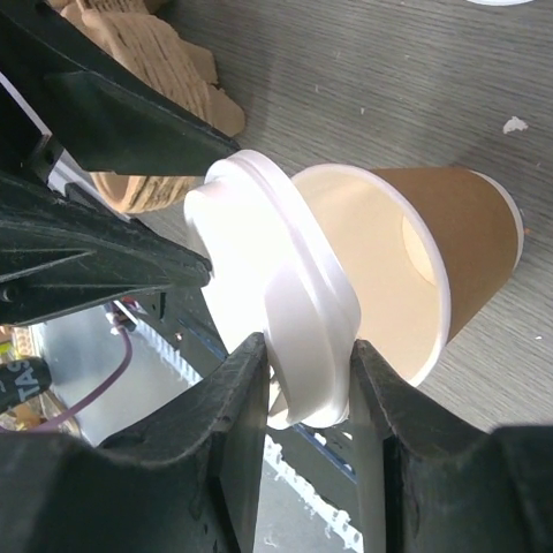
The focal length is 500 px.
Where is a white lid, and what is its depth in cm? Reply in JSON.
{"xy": [279, 293], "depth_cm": 12.1}
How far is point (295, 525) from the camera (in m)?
0.428
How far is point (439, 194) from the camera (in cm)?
17.5
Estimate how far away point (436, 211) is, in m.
0.162
